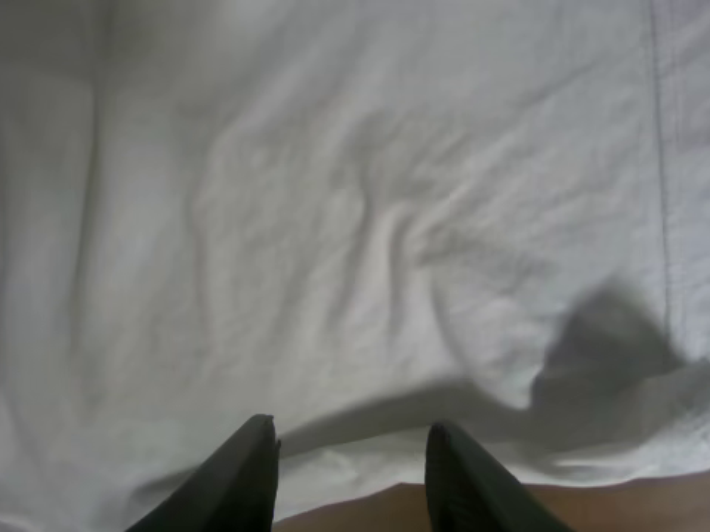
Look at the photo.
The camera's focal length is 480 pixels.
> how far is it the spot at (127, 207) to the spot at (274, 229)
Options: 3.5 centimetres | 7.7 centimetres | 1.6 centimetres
7.7 centimetres
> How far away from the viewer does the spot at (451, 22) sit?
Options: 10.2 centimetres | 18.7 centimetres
18.7 centimetres
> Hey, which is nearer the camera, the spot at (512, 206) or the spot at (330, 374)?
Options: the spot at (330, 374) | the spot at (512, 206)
the spot at (512, 206)
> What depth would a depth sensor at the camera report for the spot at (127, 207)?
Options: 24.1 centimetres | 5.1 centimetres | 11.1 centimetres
24.1 centimetres
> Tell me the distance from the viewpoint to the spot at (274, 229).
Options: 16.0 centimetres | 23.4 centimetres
23.4 centimetres
